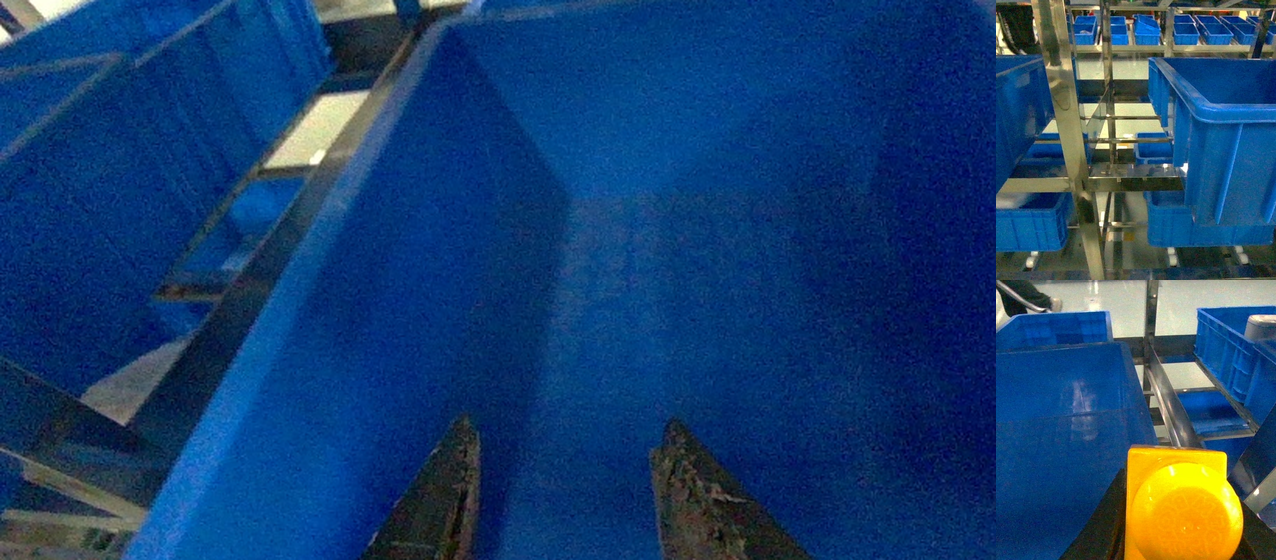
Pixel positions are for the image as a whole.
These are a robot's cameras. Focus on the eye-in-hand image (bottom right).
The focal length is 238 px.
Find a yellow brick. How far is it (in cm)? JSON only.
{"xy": [1181, 505], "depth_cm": 6.1}
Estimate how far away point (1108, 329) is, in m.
0.700
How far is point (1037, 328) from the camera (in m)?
0.828
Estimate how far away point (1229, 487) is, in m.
0.064
